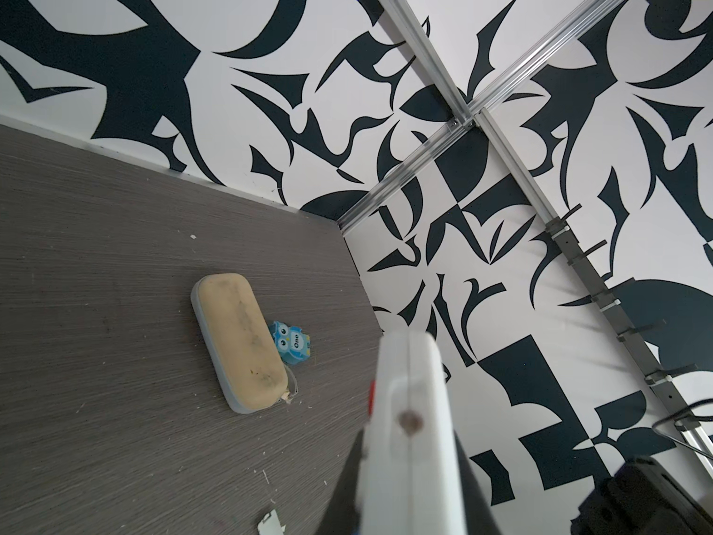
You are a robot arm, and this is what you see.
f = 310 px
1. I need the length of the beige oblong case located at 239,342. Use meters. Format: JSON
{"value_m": 0.178}
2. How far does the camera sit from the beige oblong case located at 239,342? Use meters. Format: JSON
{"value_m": 0.398}
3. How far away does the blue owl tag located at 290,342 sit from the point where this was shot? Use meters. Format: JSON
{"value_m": 0.498}
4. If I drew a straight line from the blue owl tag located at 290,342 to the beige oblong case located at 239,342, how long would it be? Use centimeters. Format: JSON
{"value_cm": 10.6}
